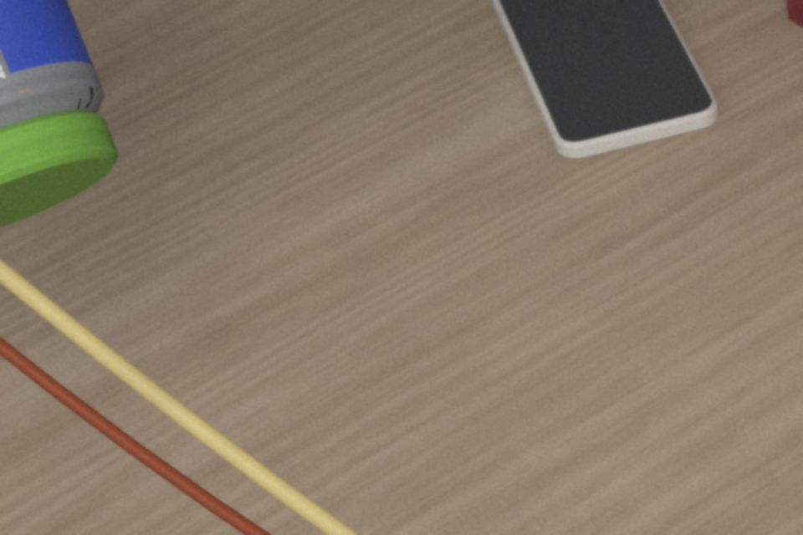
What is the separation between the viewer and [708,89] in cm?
115.5

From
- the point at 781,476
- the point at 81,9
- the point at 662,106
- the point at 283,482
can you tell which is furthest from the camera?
the point at 81,9

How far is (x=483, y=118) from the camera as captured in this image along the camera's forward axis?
1.179 metres

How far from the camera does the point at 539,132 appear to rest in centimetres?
116.4

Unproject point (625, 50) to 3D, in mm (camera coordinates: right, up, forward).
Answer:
(95, 92, 1188)

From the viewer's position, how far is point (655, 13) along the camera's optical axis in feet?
3.963

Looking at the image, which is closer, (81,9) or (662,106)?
(662,106)

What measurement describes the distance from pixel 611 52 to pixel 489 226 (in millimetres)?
118

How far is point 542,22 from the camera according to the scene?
3.994 feet

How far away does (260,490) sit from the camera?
100.8 centimetres

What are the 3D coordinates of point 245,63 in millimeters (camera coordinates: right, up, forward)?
(-69, 90, 1245)

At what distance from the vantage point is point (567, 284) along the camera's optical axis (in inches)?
42.41

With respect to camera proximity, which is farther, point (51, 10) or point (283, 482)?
point (51, 10)

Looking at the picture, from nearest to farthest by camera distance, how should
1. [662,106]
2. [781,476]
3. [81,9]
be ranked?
[781,476] → [662,106] → [81,9]

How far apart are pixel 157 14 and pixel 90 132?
19.86 inches

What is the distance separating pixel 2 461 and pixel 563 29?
0.324 m

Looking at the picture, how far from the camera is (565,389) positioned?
1.027 m

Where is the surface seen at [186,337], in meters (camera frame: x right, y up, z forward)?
(-0.084, -0.027, 1.089)

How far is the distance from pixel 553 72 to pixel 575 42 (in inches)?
0.94

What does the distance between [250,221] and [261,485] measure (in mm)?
515

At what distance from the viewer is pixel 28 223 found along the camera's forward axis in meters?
1.171

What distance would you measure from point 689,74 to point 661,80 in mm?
12

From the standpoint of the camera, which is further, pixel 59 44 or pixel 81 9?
pixel 81 9
